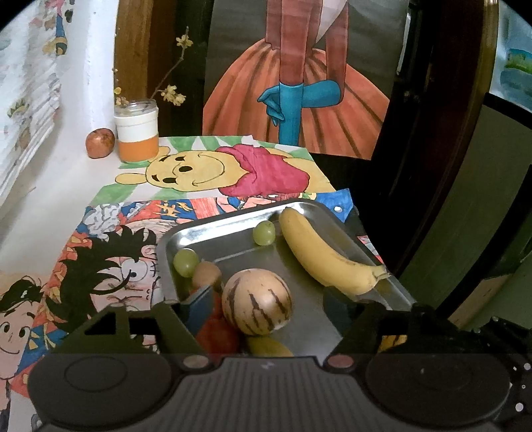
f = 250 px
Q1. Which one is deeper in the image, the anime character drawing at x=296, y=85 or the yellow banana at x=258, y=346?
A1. the anime character drawing

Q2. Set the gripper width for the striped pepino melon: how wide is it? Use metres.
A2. 0.050 metres

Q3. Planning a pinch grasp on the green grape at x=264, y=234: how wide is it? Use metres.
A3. 0.023 metres

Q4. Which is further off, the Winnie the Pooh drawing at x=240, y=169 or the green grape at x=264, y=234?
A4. the Winnie the Pooh drawing

